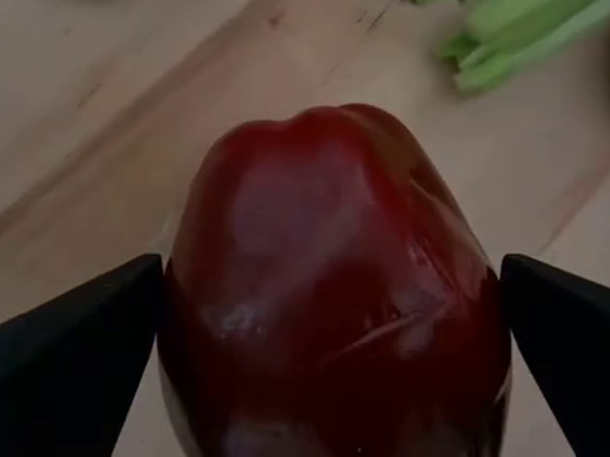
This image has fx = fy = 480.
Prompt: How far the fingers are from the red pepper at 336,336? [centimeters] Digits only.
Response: 3.0

